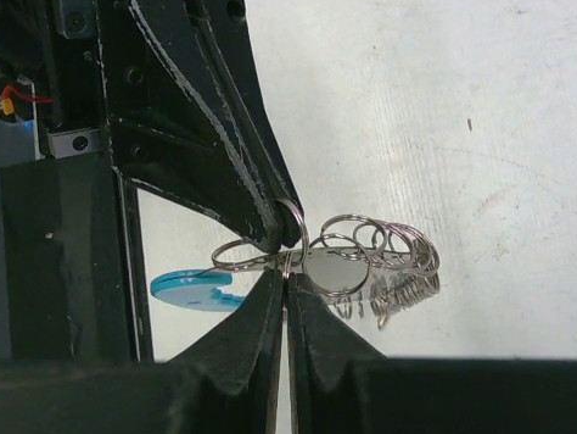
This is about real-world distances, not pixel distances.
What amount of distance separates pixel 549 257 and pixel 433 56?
223 millimetres

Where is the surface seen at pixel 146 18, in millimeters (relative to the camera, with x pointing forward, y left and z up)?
(146, 43, 60)

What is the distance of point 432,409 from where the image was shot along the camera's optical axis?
31 mm

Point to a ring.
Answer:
(295, 251)

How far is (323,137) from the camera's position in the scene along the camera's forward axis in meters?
0.485

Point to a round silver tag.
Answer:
(336, 272)

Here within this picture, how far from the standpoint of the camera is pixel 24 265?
0.519m

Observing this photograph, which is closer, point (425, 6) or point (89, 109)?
point (89, 109)

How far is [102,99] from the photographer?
0.174 m

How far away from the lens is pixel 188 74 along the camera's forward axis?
0.489 ft

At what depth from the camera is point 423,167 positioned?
1.523 feet

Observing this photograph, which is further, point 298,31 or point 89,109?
point 298,31

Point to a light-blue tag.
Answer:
[190, 288]

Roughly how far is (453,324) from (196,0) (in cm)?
37.8

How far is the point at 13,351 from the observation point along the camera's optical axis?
50.9 cm

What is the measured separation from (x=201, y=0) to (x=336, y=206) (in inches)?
13.02

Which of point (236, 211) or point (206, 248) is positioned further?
point (206, 248)

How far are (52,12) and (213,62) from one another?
0.057 m

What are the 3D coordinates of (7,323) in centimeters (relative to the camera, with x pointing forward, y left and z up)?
(51.5, 30.3, -11.5)

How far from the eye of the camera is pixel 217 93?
0.503 ft
